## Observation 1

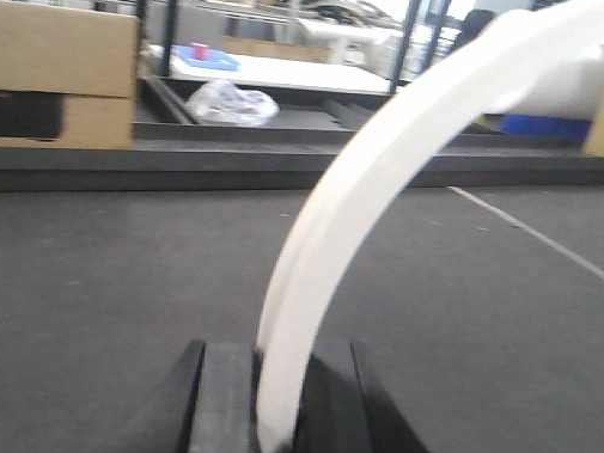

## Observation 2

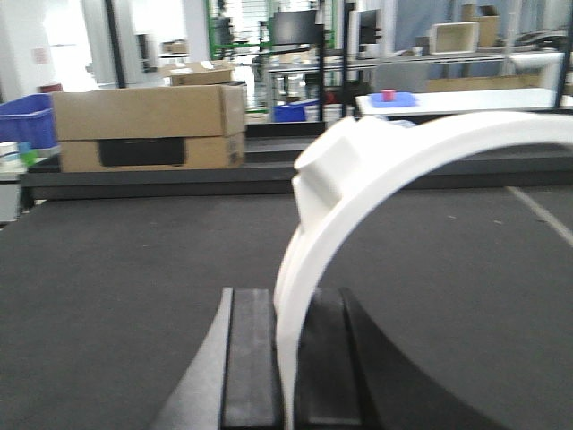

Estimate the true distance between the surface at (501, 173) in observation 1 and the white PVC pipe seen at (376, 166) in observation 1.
~142.9 centimeters
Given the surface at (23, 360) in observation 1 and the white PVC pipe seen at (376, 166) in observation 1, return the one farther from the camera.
The surface at (23, 360) in observation 1
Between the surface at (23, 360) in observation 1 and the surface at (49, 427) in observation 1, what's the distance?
~10.3 centimeters
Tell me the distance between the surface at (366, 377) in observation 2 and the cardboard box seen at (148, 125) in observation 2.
~118.5 centimeters
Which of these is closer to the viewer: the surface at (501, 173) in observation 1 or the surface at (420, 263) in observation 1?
The surface at (420, 263) in observation 1
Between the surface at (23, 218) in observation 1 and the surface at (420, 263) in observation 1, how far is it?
~62.1 centimeters
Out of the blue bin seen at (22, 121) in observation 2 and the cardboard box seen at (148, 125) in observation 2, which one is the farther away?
The blue bin
